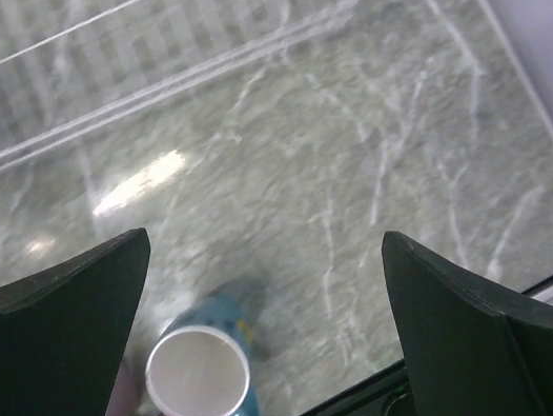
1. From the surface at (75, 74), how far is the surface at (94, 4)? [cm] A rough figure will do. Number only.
7
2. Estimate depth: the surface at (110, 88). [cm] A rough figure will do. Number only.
39
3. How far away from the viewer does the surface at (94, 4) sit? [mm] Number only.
382
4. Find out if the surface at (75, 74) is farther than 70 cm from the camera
No
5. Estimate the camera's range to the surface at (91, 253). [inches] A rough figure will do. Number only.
5
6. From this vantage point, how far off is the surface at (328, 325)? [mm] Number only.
429
